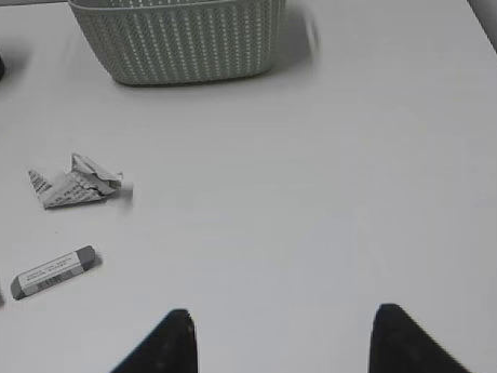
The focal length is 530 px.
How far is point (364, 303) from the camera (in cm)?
37.9
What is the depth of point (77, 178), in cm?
43.8
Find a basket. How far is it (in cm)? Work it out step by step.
Pixel: (150, 42)
Endpoints: (89, 42), (277, 42)
Size in the image = 277 - 89 = 188 px
Physical size ~ 17.5 cm
Distance = focal length * physical size / size in the image = 530 * 17.5 / 188 = 49.3 cm
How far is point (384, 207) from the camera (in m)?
0.433
